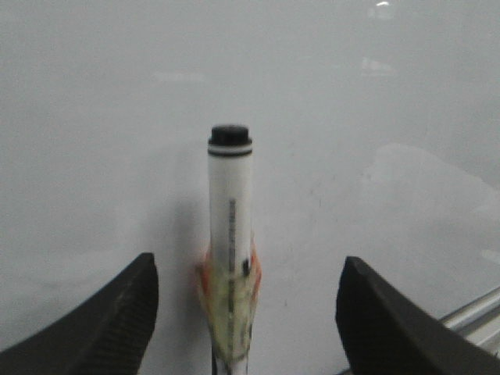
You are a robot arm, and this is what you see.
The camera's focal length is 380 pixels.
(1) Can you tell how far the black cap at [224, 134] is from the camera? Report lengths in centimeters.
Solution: ~12.8 centimeters
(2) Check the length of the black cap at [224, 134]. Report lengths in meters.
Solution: ~0.013 meters
